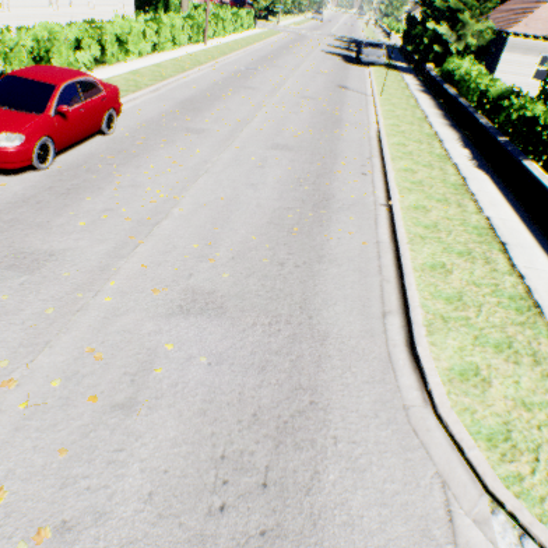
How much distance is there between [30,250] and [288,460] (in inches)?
197

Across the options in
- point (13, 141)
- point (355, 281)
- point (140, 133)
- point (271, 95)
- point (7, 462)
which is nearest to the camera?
point (7, 462)

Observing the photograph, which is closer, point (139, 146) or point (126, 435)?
point (126, 435)

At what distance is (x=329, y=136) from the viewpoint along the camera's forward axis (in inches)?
586

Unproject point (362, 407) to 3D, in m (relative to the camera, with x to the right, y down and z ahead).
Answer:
(0.97, 1.49, 5.22)

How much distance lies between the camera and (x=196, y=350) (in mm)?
5510

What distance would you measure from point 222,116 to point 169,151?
4.42 metres

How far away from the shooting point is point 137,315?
585 cm

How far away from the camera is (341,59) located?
3441cm

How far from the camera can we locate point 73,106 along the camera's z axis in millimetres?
9793

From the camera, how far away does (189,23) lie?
28.0 metres

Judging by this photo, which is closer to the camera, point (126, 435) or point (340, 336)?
point (126, 435)

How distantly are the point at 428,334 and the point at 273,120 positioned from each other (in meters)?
11.2

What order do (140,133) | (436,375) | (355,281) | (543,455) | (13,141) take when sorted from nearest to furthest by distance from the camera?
(543,455) → (436,375) → (355,281) → (13,141) → (140,133)

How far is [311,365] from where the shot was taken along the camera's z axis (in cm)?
566

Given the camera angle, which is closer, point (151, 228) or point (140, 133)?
point (151, 228)

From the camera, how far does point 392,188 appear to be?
11217 millimetres

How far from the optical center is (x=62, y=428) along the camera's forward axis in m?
4.28

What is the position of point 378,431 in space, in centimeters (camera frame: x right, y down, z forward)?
(109, 167, 497)

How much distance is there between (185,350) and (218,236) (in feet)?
9.78

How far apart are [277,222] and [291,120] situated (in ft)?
27.4

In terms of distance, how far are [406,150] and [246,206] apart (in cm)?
738

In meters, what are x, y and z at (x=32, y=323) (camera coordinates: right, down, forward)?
(-3.02, 0.61, 5.38)
